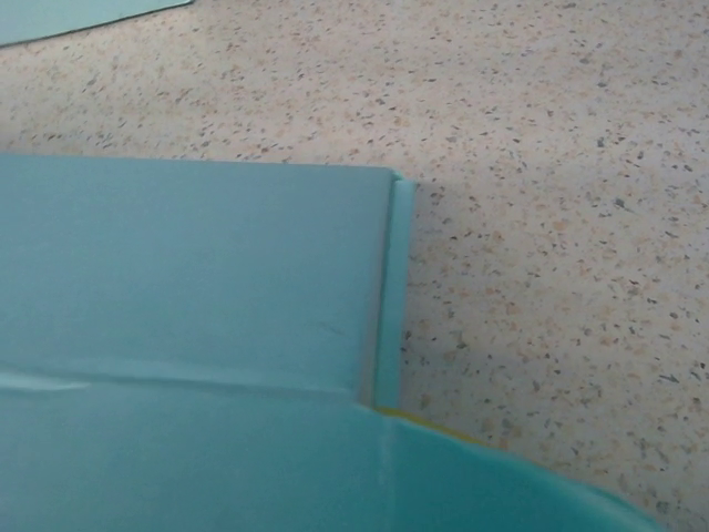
estimated depth of the spot at pixel (562,235): 163 mm
estimated depth of the spot at pixel (641,438): 129 mm
estimated depth of the spot at pixel (443,234): 167 mm
estimated depth of the spot at pixel (350,135): 195 mm
estimated depth of the spot at pixel (472,119): 194 mm
estimated depth of the spot at pixel (368,19): 234 mm
